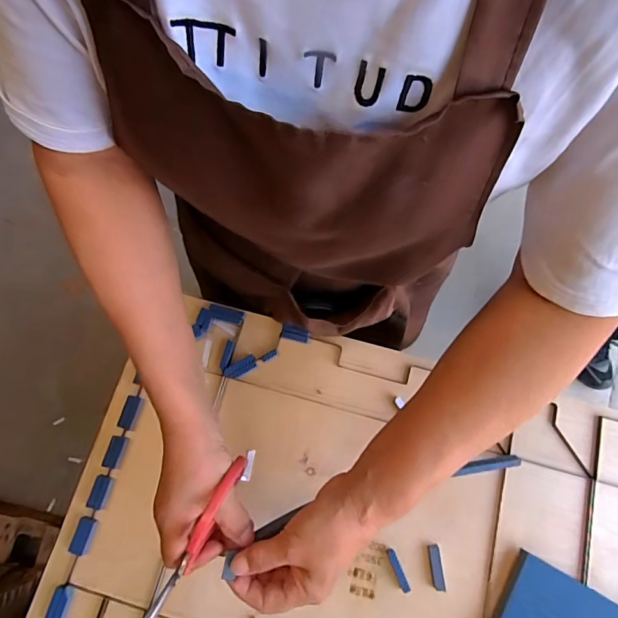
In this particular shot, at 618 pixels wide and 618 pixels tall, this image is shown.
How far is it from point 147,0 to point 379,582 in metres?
0.54

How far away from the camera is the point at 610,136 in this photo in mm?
220

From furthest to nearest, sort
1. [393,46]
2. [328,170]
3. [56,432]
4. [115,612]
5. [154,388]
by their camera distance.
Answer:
[56,432]
[115,612]
[154,388]
[328,170]
[393,46]

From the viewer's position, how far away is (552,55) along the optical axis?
18.3cm

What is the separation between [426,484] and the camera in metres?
0.32

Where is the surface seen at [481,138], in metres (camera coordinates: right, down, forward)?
(0.088, -0.086, 0.220)

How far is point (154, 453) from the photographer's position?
1.714 feet

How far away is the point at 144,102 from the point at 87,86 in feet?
0.18

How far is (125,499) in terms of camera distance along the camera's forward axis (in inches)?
19.94

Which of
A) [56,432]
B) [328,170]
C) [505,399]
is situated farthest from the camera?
[56,432]

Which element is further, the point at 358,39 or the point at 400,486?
the point at 400,486

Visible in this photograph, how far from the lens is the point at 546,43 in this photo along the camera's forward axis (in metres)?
0.18

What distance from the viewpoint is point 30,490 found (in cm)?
129.8

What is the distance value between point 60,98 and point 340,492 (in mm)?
338

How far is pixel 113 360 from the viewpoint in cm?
137.4

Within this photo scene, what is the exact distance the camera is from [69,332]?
1331 mm

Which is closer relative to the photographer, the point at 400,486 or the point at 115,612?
the point at 400,486

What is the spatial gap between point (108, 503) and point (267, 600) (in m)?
0.26

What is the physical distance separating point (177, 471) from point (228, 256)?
0.709 feet

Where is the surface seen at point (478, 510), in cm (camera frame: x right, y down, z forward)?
(19.3, 23.1, 49.7)

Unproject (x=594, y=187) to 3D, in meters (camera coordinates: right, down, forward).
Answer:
(0.161, -0.068, 0.244)

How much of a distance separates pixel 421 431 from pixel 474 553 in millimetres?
248

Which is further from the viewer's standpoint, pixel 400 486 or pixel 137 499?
pixel 137 499
